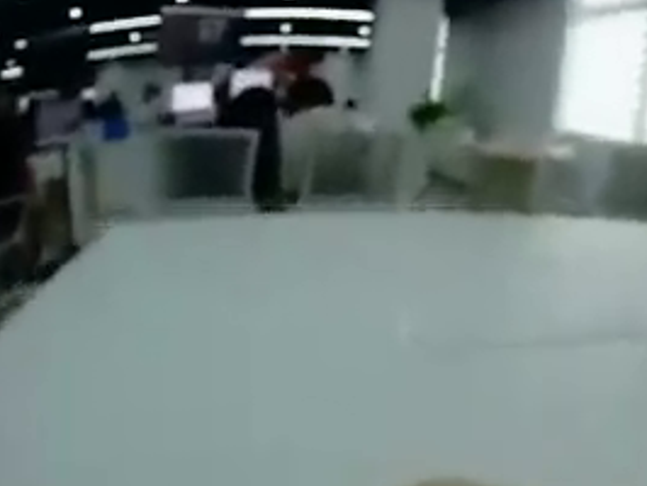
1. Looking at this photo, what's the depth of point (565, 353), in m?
Approximately 0.422 m.
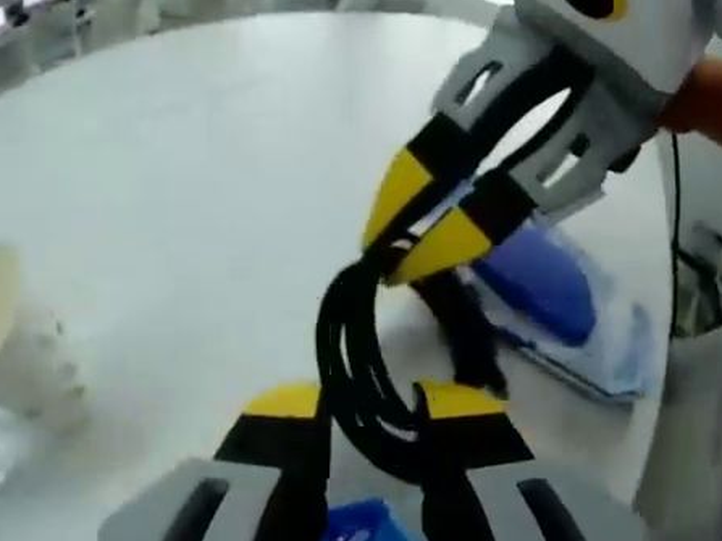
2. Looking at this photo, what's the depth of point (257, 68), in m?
Approximately 0.452 m.
